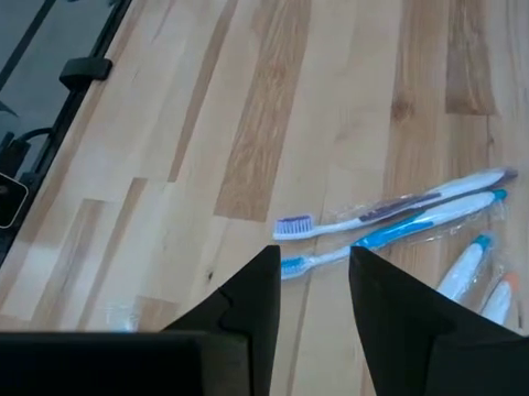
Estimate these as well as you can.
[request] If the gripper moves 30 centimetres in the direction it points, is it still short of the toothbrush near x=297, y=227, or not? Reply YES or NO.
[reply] NO
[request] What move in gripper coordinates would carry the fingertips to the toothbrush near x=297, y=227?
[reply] right by 0.1 centimetres, down by 5.6 centimetres, forward by 14.3 centimetres
